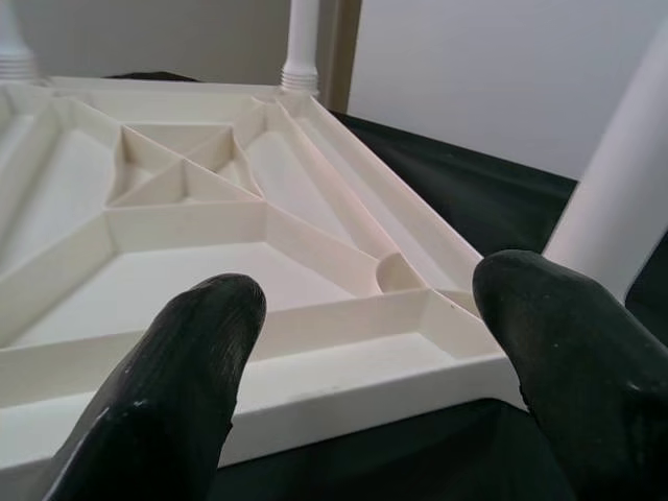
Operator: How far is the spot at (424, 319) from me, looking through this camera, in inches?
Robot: Roughly 7.5 in
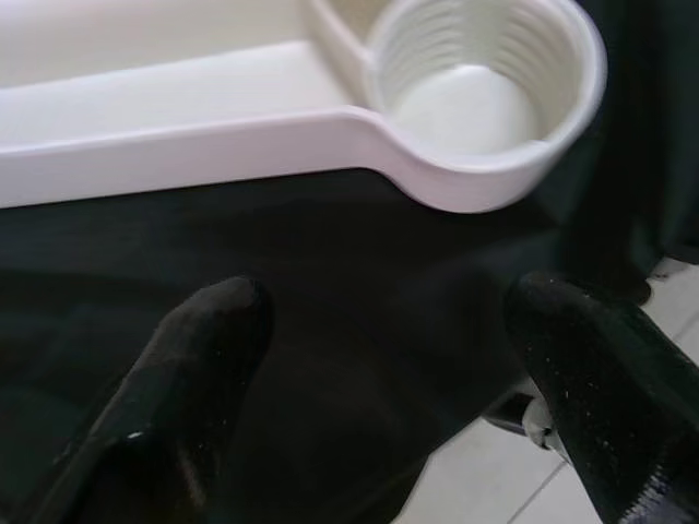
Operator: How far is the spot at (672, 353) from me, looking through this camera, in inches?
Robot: Roughly 2.5 in
